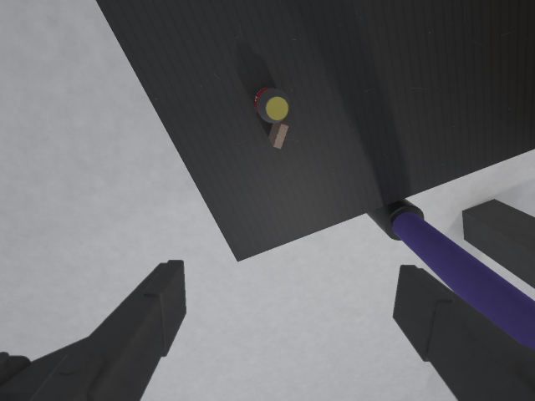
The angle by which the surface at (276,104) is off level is 0 deg.
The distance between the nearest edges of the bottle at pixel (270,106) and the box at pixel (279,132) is 6 mm.
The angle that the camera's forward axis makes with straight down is 24 deg.
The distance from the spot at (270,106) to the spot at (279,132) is 72 mm.
